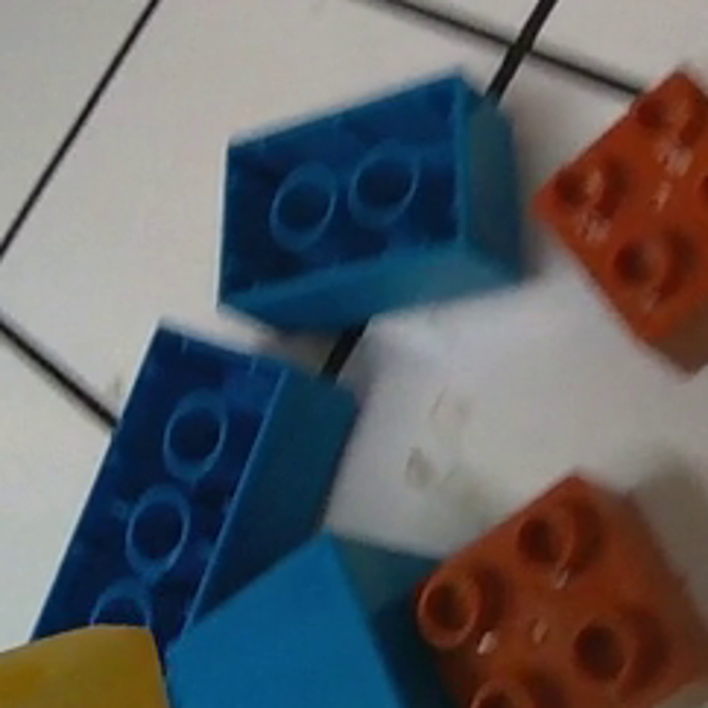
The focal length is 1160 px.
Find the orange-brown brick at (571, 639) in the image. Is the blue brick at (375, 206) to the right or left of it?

Left.

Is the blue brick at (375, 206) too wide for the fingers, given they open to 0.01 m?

Yes.

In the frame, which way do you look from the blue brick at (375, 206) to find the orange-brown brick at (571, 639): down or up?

Down.

